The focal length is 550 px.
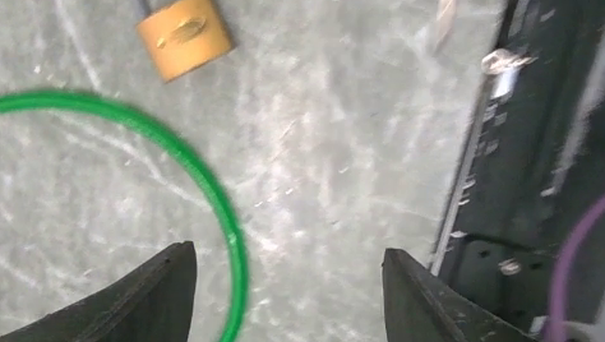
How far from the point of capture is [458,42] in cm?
38.8

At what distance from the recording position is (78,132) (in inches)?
16.80

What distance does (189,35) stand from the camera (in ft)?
1.264

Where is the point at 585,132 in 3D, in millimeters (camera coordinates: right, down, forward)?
(201, -28, 388)

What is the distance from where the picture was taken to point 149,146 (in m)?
0.424

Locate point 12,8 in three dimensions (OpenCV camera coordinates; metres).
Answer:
(-0.213, -0.119, 0.412)

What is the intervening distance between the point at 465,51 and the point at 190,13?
193mm

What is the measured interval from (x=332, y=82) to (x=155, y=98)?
133 mm

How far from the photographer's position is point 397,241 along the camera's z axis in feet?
1.385

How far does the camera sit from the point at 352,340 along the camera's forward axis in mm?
443

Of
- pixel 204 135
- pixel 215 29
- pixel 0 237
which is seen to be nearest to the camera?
pixel 215 29

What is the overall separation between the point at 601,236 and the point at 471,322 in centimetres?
36.5

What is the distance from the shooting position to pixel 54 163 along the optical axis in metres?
0.434

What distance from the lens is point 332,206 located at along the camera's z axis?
421 millimetres

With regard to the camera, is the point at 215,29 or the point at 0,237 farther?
the point at 0,237

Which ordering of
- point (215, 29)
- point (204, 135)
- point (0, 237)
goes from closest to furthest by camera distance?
point (215, 29) < point (204, 135) < point (0, 237)

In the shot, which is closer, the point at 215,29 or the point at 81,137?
the point at 215,29

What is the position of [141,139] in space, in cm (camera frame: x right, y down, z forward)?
(-12.3, -2.4, 42.3)

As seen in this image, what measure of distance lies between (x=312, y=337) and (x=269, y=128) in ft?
0.571

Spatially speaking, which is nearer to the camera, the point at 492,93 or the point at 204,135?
the point at 492,93

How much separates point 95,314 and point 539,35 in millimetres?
368

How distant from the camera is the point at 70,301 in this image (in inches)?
18.06

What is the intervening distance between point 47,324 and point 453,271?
365 millimetres
